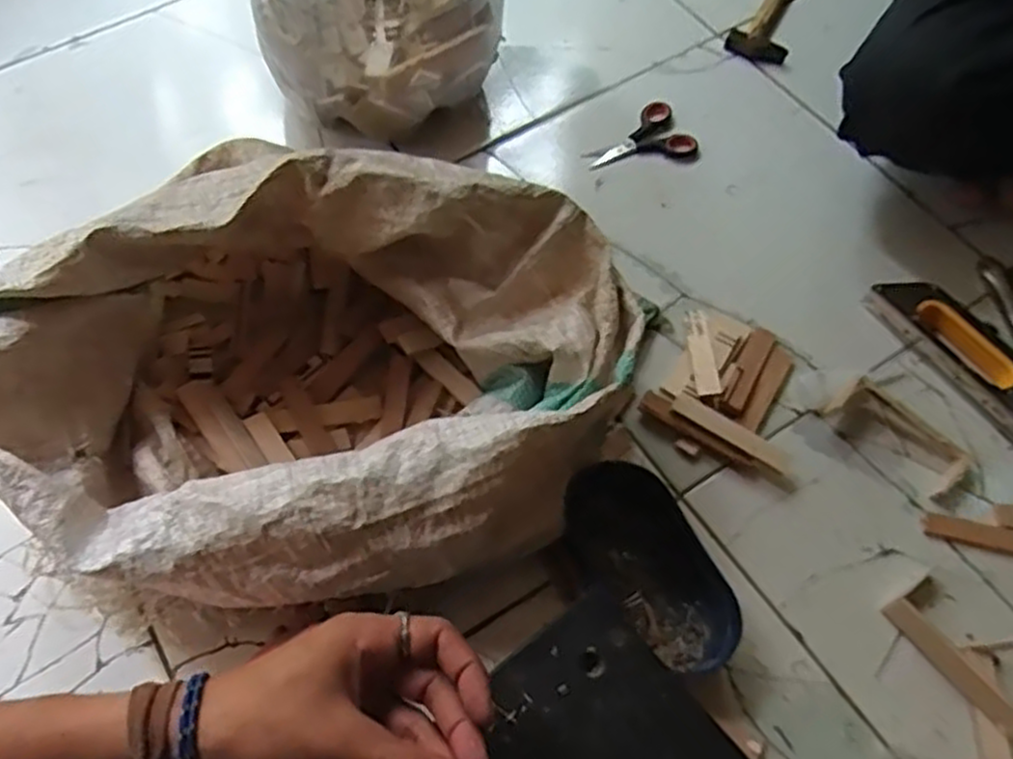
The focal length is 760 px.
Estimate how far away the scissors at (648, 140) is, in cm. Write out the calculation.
Edge pixels: (584, 156), (699, 145)
Physical size across the line of sight ≈ 12.0 cm
Apparent size = √((699 − 584)² + (156 − 145)²) = 116 px
Distance = focal length × physical size / apparent size = 760 × 12.0 / 116 = 78.6 cm
